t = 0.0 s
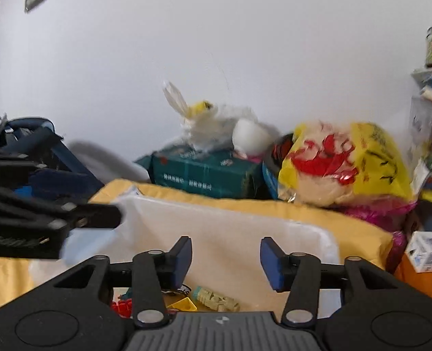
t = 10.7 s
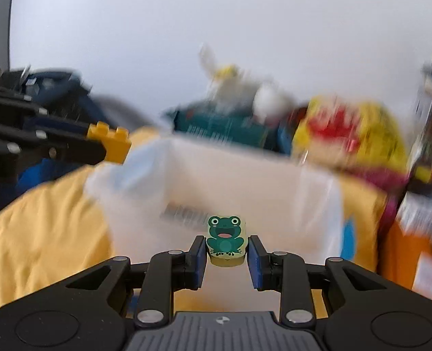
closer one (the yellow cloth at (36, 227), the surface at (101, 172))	The surface at (101, 172).
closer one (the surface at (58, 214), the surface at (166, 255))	The surface at (166, 255).
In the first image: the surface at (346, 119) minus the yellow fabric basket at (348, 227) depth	211 mm.
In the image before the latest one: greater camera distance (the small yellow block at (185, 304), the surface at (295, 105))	The surface at (295, 105).
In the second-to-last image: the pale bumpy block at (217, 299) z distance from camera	300 mm.
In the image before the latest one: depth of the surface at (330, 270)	83 mm.
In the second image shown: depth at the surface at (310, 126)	466 mm.
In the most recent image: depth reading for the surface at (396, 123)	511 mm.
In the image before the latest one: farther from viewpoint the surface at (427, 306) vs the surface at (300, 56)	The surface at (300, 56).
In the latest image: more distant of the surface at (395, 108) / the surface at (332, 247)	The surface at (395, 108).
